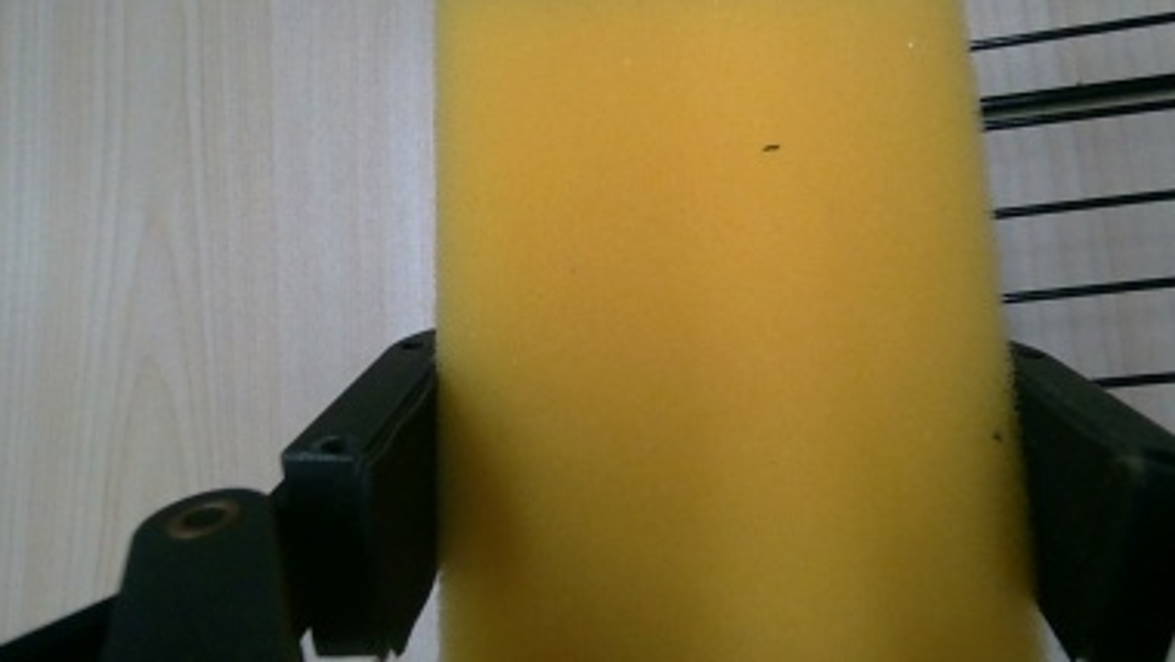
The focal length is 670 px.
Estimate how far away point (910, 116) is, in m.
0.08
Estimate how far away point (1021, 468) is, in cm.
7.5
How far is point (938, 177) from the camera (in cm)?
7.6
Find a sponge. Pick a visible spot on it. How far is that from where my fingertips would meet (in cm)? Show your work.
Where the fingertips would meet: at (695, 354), depth ≈ 11.2 cm
Sponge: at (715, 329), depth ≈ 7.5 cm
Forward = object depth - fingertip depth = 7.5 - 11.2 = -3.7 cm
Right of the fingertips ≈ -0.1 cm
Down from the fingertips ≈ -0.5 cm
Total distance = √(forward² + right² + down²) = √((-3.7)² + (-0.1)² + (-0.5)²) = 3.7 cm
